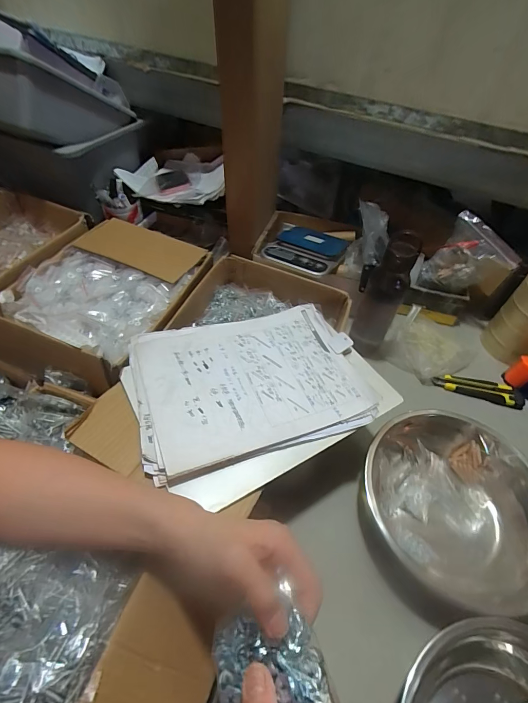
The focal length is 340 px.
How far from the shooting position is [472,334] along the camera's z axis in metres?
0.72

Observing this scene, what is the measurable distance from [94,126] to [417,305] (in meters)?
0.79

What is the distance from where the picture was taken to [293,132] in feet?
2.13

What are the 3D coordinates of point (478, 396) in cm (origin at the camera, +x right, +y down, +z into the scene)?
(39.8, 8.3, 63.0)

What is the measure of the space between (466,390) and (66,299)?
0.73m

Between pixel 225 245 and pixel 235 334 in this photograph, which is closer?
pixel 235 334

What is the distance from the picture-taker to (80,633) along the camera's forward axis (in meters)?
0.29

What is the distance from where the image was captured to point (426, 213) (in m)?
0.83

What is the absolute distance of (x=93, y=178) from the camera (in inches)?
30.15

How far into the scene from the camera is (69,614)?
0.983 ft

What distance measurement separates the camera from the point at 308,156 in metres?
0.83

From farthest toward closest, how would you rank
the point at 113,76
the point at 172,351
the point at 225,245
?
the point at 113,76 → the point at 225,245 → the point at 172,351

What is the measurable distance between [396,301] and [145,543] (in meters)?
0.52

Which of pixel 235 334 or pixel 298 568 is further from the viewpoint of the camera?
pixel 235 334

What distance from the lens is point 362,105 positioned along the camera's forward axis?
58.6cm

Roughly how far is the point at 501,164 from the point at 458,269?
7.17 inches

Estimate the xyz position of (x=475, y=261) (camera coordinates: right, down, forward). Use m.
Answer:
(0.398, -0.169, 0.641)

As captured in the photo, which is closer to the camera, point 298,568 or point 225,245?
point 298,568

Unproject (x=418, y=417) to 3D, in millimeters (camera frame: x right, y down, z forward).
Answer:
(245, 105, 538)

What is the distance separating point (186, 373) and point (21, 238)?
61.3cm

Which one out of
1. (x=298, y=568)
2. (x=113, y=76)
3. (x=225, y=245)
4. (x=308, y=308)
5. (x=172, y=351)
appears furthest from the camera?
(x=113, y=76)

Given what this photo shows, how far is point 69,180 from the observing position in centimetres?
77.4

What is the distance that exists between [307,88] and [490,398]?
25.53 inches
